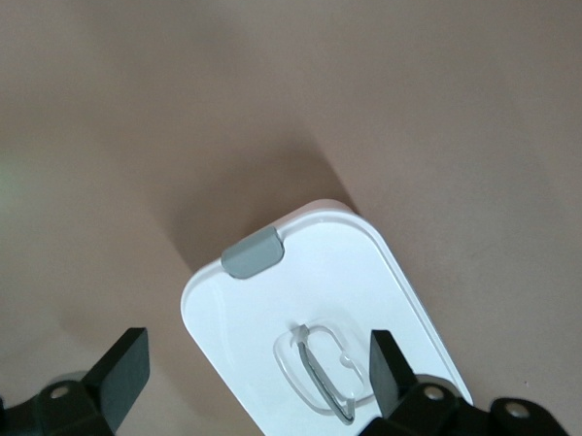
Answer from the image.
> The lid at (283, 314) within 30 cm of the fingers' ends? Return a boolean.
true
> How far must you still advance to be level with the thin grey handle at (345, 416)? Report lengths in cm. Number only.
20.9
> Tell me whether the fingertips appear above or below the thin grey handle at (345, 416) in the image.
above
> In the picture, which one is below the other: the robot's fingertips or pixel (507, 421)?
pixel (507, 421)
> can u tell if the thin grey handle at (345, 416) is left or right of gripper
right
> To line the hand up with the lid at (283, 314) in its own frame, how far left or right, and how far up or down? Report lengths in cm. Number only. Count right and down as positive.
1.0, 7.0
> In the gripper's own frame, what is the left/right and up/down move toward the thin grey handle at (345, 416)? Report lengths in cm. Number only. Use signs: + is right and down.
7.5, 17.4
